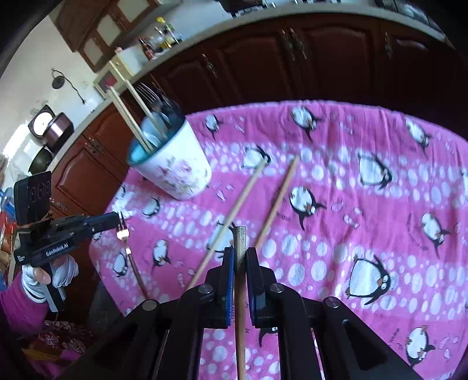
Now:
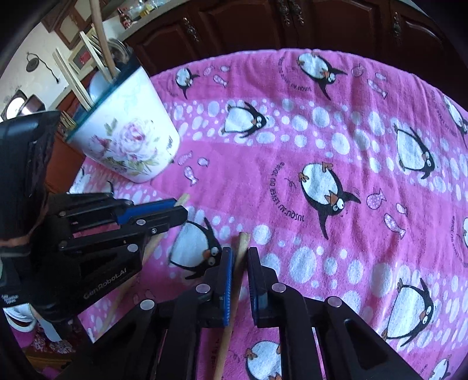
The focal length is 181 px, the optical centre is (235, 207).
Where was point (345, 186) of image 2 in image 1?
[317, 199]
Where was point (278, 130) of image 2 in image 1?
[278, 166]
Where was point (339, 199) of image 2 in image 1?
[313, 207]
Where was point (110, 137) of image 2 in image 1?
[169, 168]
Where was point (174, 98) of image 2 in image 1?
[205, 138]
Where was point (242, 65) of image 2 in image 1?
[254, 117]
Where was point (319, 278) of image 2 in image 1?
[299, 252]
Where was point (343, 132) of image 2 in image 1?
[320, 164]
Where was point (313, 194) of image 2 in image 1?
[296, 205]
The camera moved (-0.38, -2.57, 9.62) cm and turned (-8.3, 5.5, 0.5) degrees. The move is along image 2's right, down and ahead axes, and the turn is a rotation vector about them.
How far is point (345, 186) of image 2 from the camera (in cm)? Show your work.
Same point in image 1: (317, 199)
Lens distortion: too large to triangulate
Estimated depth ≈ 12.5 cm
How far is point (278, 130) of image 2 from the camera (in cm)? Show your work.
Same point in image 1: (278, 166)
Lens distortion: too large to triangulate
Estimated depth ≈ 16.7 cm
